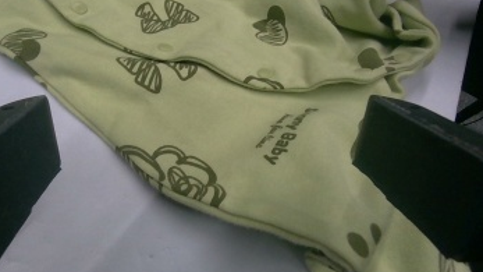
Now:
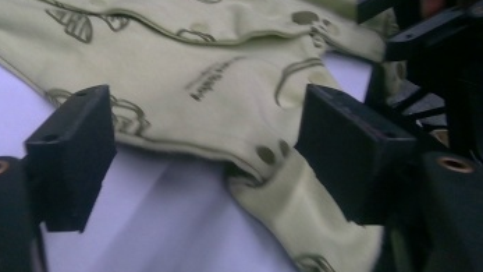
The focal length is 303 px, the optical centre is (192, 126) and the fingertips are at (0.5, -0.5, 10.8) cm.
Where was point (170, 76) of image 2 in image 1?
[239, 129]
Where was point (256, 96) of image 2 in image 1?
[337, 162]
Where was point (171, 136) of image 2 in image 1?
[251, 210]
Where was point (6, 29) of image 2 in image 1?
[80, 79]
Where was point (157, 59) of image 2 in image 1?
[226, 110]
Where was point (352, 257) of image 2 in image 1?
out of view
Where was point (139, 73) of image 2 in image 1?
[208, 126]
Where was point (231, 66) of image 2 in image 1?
[304, 121]
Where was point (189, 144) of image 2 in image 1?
[272, 224]
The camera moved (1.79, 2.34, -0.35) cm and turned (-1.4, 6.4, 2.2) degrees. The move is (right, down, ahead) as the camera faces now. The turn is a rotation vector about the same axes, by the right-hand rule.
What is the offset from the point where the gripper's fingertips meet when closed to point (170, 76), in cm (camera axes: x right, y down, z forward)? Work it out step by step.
Same point in image 1: (239, 129)
Lens distortion: small
With the camera's turn undone = (239, 129) rotated by (1.4, -6.4, -2.2) degrees = (205, 120)
Shift in y = 120 − 76 = 44 px
Pixels from centre = 120 − 126 = -6 px
Depth = (focal length × move down − pixels from centre × move ahead) ÷ shift = (303 × 2.34 − (-6) × (-0.35)) ÷ 44 = (709.02 − 2.1) ÷ 44 = 706.92 ÷ 44 = 16.1 cm
Right of the camera = (x − centre x) × depth ÷ focal length = (170 − 192) × 16.1 ÷ 303 = -1.2 cm
Down from the camera = (y − centre y) × depth ÷ focal length = (76 − 126) × 16.1 ÷ 303 = -2.7 cm
Offset = (right, down, depth) − fingertips = (-1.2, -2.7, 16.1) − (0.5, -0.5, 10.8) = (-1.7, -2.2, 5.3) cm
Between the fingers? no
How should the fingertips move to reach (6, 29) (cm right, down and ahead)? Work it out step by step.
Same point in image 1: (80, 79)
Lens distortion: small
With the camera's turn undone = (80, 79) rotated by (1.4, -6.4, -2.2) degrees = (37, 74)
Shift in y = 74 − 29 = 45 px
Pixels from centre = 74 − 126 = -52 px
Depth = (focal length × move down − pixels from centre × move ahead) ÷ shift = (303 × 2.34 − (-52) × (-0.35)) ÷ 45 = (709.02 − 18.2) ÷ 45 = 690.82 ÷ 45 = 15.4 cm
Right of the camera = (x − centre x) × depth ÷ focal length = (6 − 192) × 15.4 ÷ 303 = -9.5 cm
Down from the camera = (y − centre y) × depth ÷ focal length = (29 − 126) × 15.4 ÷ 303 = -4.9 cm
Offset = (right, down, depth) − fingertips = (-9.5, -4.9, 15.4) − (0.5, -0.5, 10.8) = (-10.0, -4.4, 4.6) cm
Between the fingers? no
